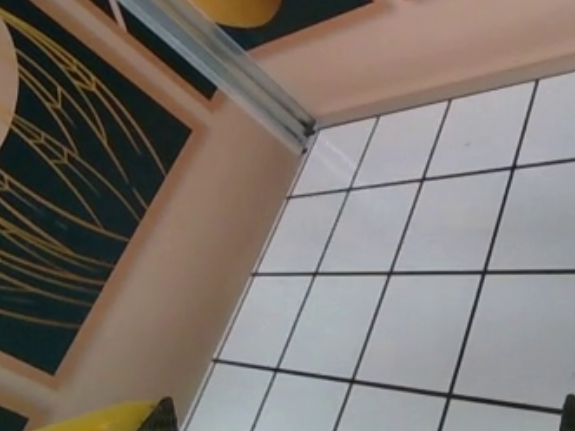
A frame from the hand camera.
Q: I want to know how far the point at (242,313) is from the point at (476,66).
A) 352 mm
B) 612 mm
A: A
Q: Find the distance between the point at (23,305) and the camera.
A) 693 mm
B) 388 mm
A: A
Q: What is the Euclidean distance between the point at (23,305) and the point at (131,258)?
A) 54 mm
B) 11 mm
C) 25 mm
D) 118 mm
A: D
